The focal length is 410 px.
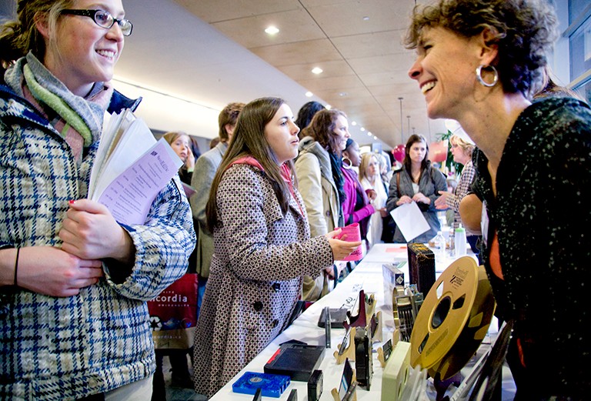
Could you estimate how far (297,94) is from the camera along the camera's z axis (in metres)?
9.26

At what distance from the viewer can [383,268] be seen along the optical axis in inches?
68.0

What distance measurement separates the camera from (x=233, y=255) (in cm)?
149

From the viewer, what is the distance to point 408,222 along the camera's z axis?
341 centimetres

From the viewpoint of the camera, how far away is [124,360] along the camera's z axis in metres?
0.90

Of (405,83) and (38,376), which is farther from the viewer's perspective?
(405,83)

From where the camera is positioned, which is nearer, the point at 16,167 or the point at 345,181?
the point at 16,167

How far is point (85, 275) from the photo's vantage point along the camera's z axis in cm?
85

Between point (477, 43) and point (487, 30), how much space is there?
3 centimetres

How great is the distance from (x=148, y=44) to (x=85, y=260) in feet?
16.2

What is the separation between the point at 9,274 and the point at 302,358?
2.45 ft

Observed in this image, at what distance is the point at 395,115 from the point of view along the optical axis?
11594 mm

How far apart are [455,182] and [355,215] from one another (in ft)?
9.08

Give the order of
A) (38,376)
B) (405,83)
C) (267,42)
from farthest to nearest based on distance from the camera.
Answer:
(405,83) > (267,42) > (38,376)

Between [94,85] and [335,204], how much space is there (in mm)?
2045

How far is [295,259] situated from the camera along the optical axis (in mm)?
1463

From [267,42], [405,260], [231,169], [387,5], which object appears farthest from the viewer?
[267,42]

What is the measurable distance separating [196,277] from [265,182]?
856 mm

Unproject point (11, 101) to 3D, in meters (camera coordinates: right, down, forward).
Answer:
(-0.58, -0.20, 0.83)

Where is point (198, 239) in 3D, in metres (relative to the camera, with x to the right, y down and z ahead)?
(-0.72, 0.29, 3.04)

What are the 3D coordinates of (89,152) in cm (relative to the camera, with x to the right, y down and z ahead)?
(-47, -11, 94)

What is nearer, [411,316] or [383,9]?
[411,316]

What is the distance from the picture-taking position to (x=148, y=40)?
4.96m
